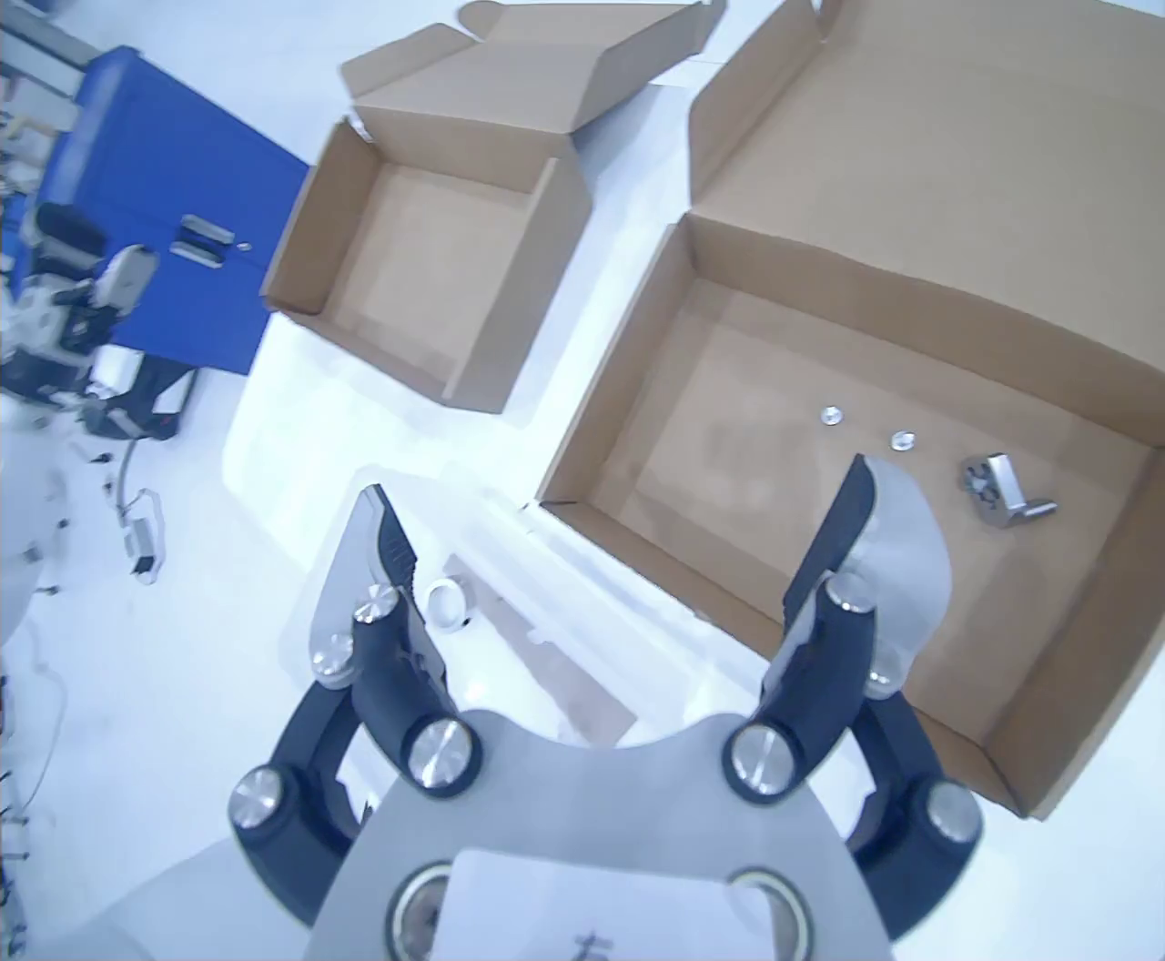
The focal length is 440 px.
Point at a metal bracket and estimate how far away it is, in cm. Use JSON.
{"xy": [1003, 487], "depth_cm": 23.8}
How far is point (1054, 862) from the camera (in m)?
0.23
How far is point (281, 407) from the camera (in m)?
0.53
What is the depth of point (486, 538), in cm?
39.8
